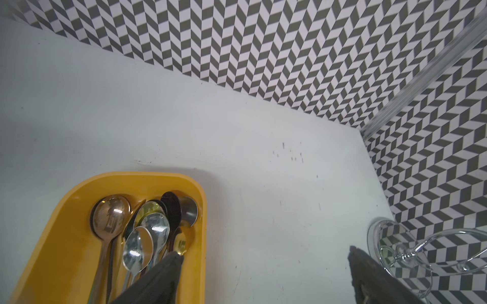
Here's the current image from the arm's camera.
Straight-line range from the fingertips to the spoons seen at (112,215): 258 mm.
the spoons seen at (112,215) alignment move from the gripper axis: Left by 208 mm, down by 92 mm.
